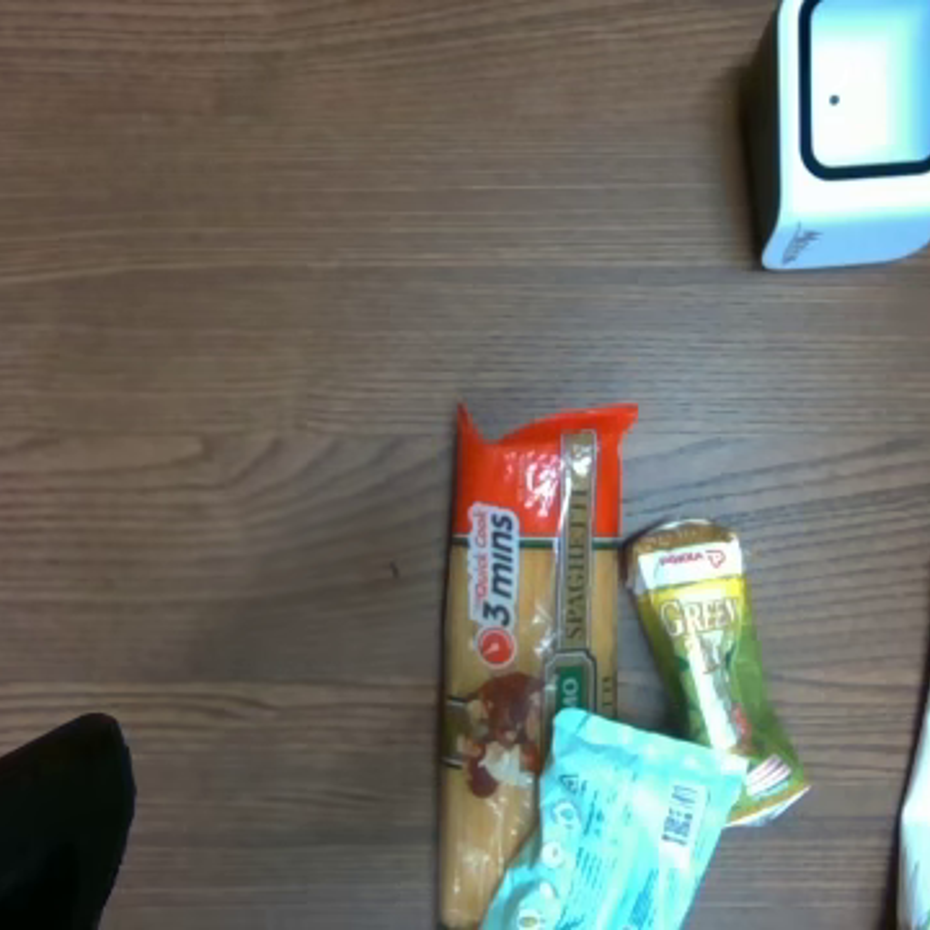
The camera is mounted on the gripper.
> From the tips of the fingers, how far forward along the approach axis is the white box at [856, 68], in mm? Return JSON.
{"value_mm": 352}
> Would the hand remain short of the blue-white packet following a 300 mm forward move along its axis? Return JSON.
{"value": false}
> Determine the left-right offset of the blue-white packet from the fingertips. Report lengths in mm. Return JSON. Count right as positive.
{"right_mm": 35}
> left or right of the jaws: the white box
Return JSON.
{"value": "right"}
